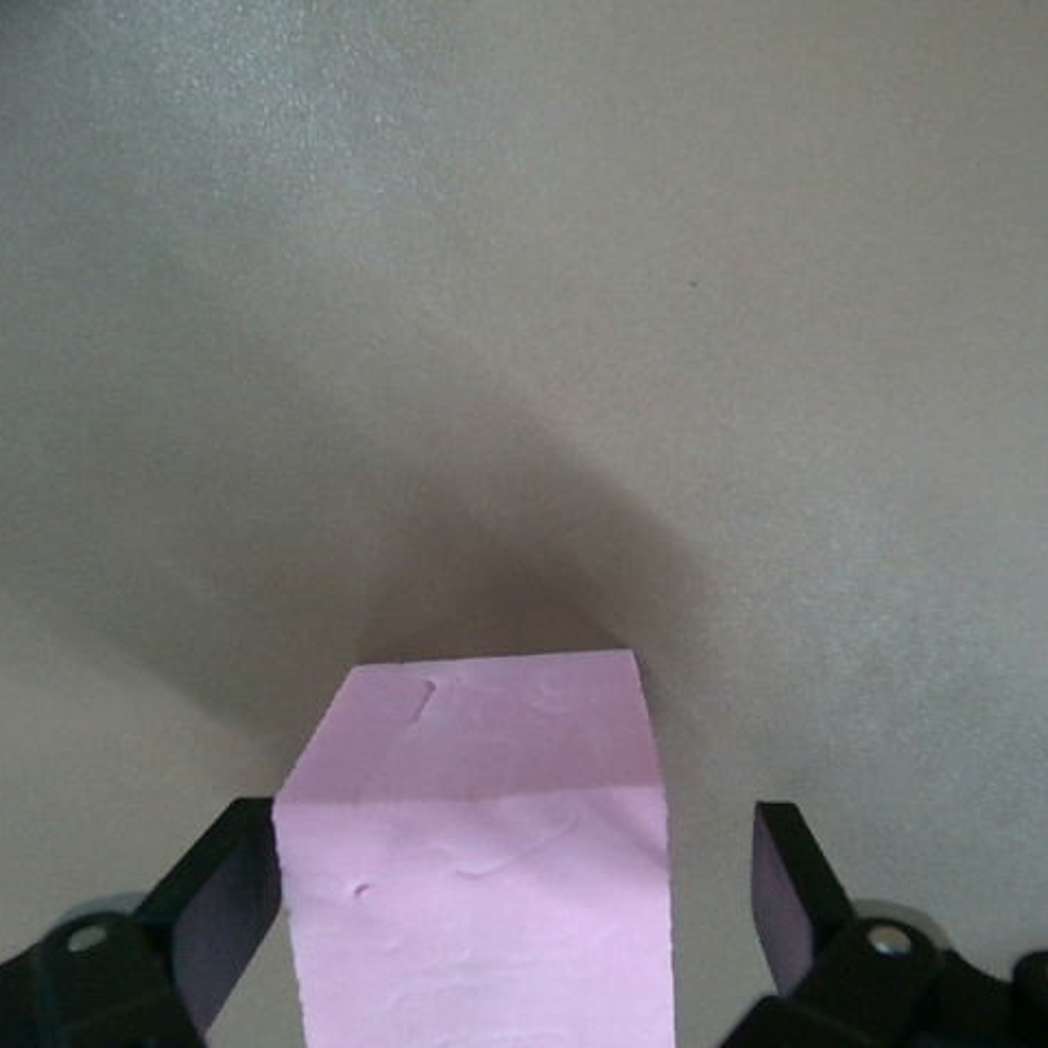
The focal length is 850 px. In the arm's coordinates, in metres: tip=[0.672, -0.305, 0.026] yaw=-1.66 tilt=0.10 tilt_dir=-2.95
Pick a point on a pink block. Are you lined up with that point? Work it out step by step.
Pink block: at (477, 876)
Where the gripper would land: (514, 853)
Error right in the picture ≈ -0.005 m
Error up in the picture ≈ 0.014 m (measured parallel to the ground, though from here the point appears below the landing spot)
Picture right, in the arm's axes = (cos(yaw), sin(yaw)) = (cos(-1.66), sin(-1.66)) = (-0.089, -0.996)
Picture up, in the arm's axes = (-sin(yaw), cos(yaw)) = (0.996, -0.089)
Move = error right × picture right + error up × picture up = -0.005 × (-0.089, -0.996) + 0.014 × (0.996, -0.089) = (0.014, 0.004) m
New position = tip + move = (0.672, -0.305) + (0.014, 0.004) = (0.686, -0.301) m
Distance to move = √(0.014² + 0.004²) = 0.015 m
Lined up (within 0.02 m)? 0.015 < 0.02, so yes
